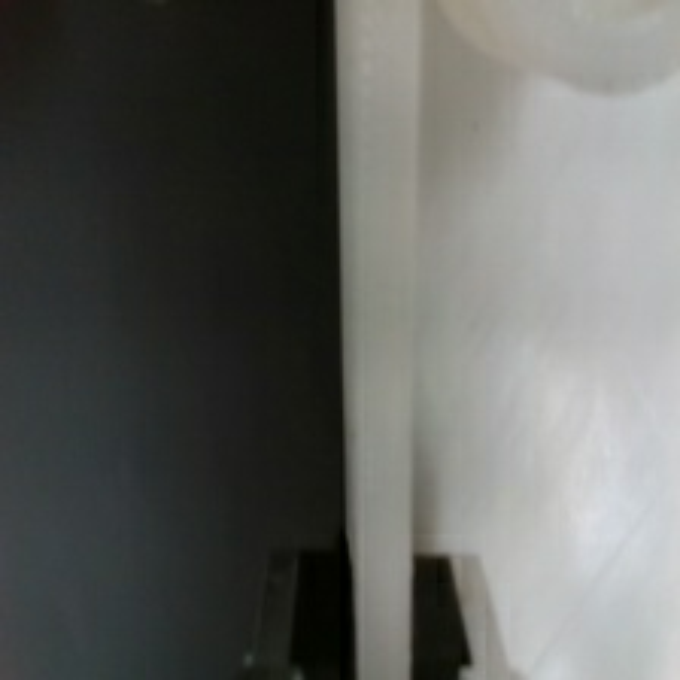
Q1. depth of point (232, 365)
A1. 14.4 cm

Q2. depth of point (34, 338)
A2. 14.2 cm

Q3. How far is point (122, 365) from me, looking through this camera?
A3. 14.4 cm

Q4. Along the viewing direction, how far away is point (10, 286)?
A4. 13.9 cm

